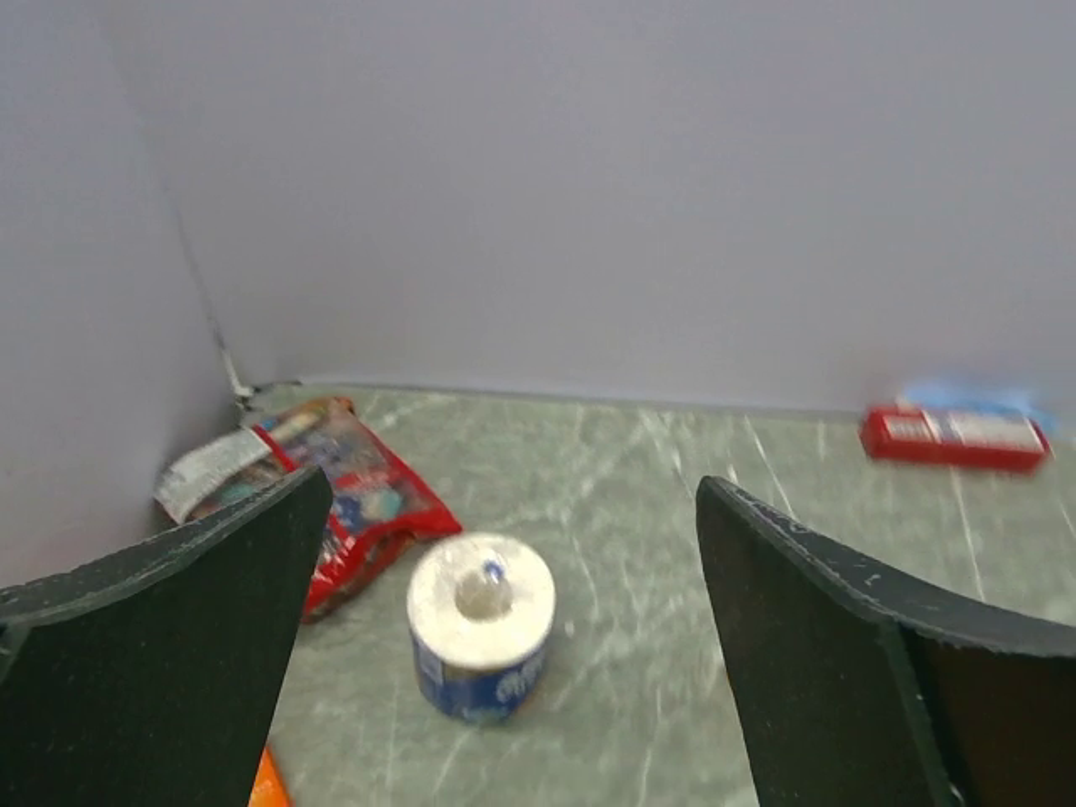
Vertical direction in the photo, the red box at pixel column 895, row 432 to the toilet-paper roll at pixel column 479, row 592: down.
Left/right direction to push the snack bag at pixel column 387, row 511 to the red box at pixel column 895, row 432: right.
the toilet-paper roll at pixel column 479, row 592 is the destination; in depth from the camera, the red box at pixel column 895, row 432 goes closer
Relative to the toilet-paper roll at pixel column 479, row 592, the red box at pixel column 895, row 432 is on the right in the image.
